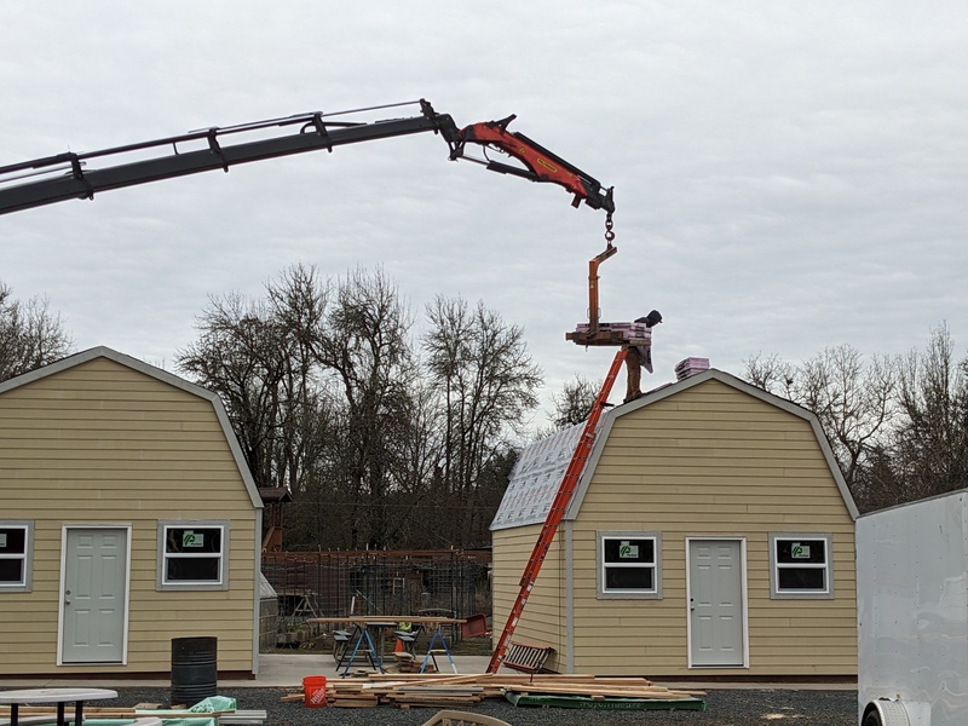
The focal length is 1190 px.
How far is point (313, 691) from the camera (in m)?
13.66
